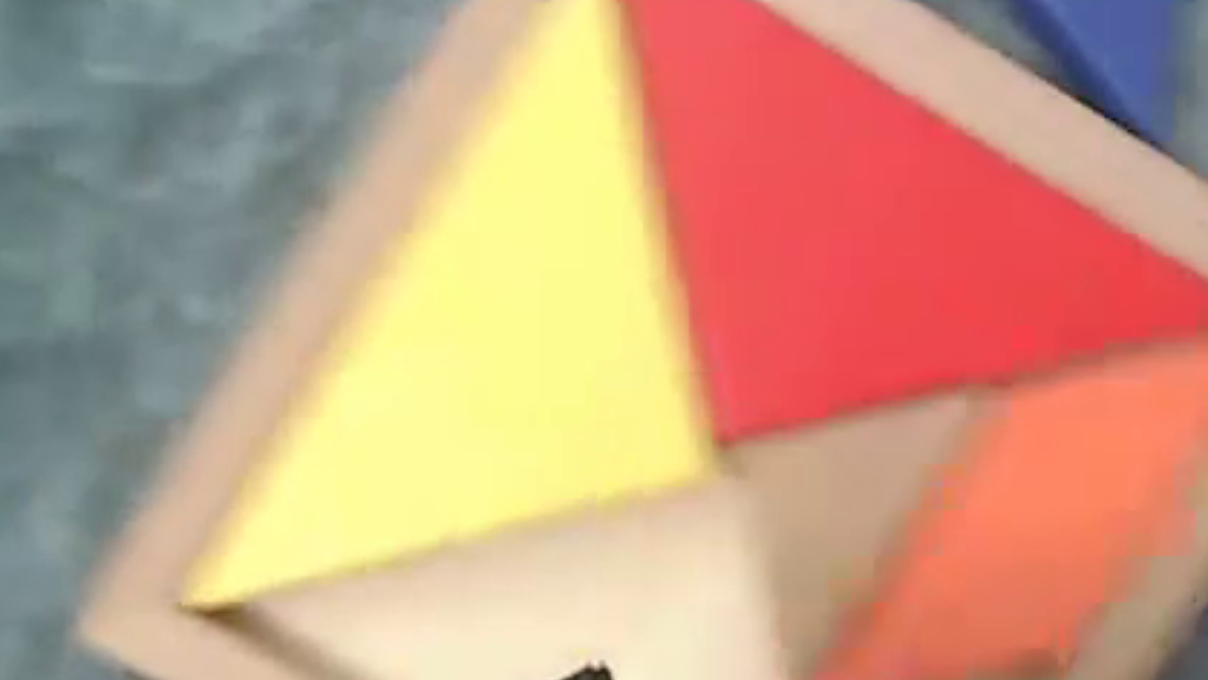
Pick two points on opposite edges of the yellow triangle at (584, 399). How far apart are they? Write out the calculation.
True size: about 4.9 cm
Endpoints: (380, 273), (706, 474)
Size in the image = sqrt((706 - 380)^2 + (474 - 273)^2) = 383 px
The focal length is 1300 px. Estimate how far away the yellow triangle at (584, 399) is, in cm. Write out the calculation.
Depth = focal length * true size / size in the image = 1300 * 4.9 / 383 = 16.6 cm
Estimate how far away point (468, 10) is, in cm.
16.5
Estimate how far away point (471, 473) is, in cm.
16.5
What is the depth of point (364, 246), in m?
0.167
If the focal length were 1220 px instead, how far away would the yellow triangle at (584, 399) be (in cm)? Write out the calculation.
Depth = focal length * true size / size in the image = 1220 * 4.9 / 383 = 15.6 cm
